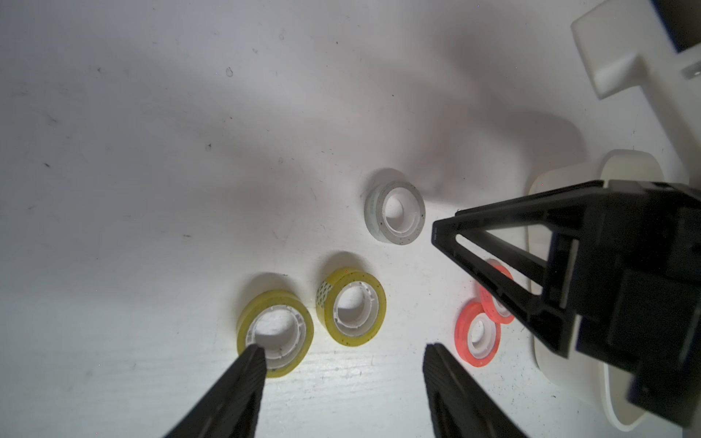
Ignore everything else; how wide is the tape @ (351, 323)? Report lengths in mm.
47

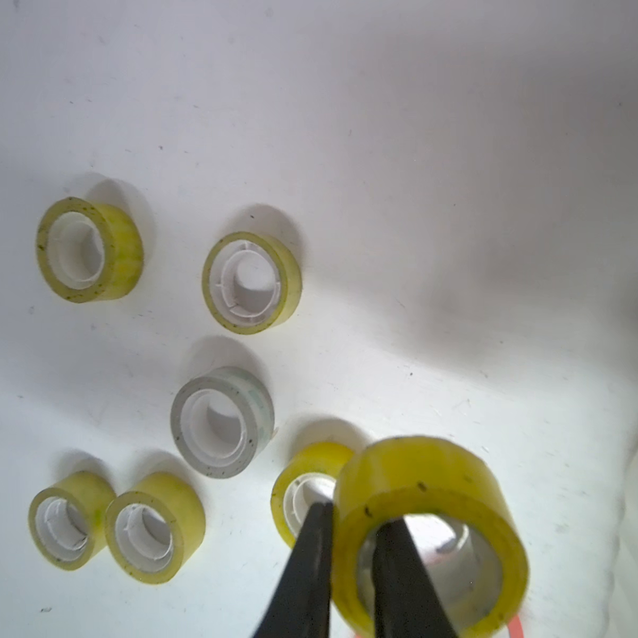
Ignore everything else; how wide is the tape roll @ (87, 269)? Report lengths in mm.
51

